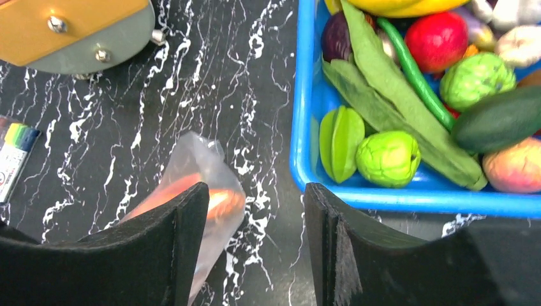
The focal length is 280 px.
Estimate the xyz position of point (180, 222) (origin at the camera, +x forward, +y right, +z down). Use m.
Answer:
(0.097, -0.032, 0.023)

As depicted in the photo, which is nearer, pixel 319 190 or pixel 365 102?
pixel 319 190

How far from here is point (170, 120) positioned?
45.0cm

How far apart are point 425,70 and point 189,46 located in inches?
14.43

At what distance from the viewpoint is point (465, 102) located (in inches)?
12.60

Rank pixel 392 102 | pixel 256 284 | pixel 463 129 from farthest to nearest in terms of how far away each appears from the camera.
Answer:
pixel 256 284 > pixel 392 102 > pixel 463 129

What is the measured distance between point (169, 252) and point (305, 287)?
0.322 meters

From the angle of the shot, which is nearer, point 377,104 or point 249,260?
point 377,104

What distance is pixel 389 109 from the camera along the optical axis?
0.326 metres

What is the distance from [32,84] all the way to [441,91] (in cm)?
69.1

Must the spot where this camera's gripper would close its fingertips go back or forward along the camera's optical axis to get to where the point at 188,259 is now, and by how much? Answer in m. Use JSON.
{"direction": "back", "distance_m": 0.041}

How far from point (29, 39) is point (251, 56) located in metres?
0.303

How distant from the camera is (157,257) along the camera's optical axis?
0.255ft

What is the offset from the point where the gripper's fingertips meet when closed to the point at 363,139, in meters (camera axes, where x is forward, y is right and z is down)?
(0.182, 0.120, -0.037)

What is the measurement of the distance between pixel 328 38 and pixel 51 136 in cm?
49.6

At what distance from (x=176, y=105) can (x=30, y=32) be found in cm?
20.1

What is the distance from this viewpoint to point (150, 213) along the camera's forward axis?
0.320ft

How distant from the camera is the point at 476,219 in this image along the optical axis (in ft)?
1.121

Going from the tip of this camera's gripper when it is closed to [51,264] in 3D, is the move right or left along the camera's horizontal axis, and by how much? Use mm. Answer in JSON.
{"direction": "left", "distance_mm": 27}

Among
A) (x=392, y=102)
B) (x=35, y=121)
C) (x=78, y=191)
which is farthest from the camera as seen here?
(x=35, y=121)

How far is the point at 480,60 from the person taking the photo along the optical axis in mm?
313

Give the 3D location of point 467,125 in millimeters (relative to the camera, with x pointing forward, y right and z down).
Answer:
(293, 211, -33)

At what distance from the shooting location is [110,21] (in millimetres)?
384

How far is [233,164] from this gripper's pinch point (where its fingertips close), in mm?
271

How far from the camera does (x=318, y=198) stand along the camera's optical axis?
0.113 meters

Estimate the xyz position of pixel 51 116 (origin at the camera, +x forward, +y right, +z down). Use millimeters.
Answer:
(495, -397, -71)
